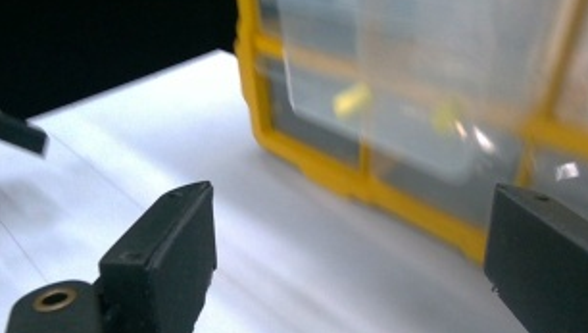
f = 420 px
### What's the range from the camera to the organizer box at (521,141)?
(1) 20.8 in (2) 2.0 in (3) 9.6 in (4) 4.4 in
(3) 9.6 in

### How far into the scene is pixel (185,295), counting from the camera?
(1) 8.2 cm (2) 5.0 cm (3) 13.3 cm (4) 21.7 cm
(1) 8.2 cm

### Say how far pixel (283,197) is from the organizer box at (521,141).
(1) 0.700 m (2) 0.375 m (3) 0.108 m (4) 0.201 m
(4) 0.201 m

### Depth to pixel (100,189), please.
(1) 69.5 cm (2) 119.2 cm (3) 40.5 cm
(3) 40.5 cm

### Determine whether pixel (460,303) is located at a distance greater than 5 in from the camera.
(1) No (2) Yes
(2) Yes

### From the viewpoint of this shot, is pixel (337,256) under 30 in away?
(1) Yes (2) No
(1) Yes

